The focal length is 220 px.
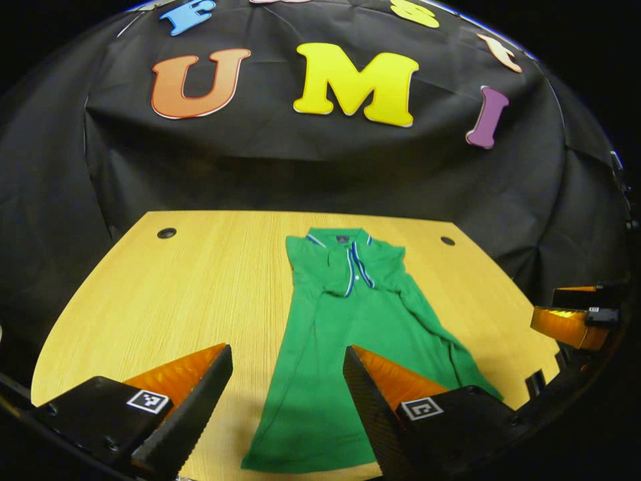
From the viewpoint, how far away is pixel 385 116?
46.8 centimetres

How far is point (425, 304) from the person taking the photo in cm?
33.3

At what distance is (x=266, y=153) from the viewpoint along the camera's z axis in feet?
1.639

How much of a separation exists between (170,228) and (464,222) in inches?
39.56

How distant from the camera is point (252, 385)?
0.609ft

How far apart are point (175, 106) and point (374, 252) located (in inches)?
25.40

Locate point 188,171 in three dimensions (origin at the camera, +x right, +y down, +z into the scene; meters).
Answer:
(-0.357, -0.222, 0.481)

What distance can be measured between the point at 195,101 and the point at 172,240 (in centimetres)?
40.9

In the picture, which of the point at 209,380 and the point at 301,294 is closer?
the point at 209,380

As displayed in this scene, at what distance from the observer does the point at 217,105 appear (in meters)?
0.386

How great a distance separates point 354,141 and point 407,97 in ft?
0.747

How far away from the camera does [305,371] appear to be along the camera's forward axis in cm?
21.4

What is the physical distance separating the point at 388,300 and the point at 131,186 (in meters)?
0.767

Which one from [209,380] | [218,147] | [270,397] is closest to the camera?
[209,380]

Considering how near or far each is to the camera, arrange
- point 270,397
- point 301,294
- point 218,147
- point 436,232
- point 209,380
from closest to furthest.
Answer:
point 209,380, point 270,397, point 301,294, point 218,147, point 436,232

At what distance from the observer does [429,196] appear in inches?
26.31

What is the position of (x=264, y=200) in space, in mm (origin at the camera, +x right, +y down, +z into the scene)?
(-160, -131, 589)

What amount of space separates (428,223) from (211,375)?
76.0 cm

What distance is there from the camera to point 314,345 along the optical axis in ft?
0.820

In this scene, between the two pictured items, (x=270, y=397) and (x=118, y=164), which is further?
(x=118, y=164)

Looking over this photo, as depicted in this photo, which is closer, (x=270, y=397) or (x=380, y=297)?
(x=270, y=397)

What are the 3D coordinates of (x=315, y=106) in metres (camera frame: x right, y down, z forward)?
(0.001, -0.377, 0.436)

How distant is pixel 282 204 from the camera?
607 millimetres
